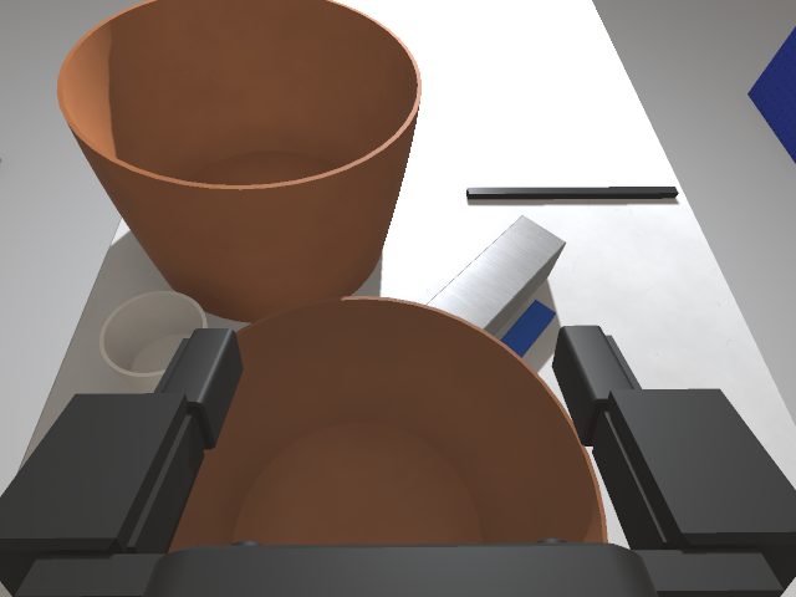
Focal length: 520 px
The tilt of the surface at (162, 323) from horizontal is 89 degrees.
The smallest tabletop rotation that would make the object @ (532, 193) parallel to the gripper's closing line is 6 degrees.
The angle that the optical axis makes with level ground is 54 degrees.
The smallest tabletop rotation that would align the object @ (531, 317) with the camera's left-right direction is 50 degrees.
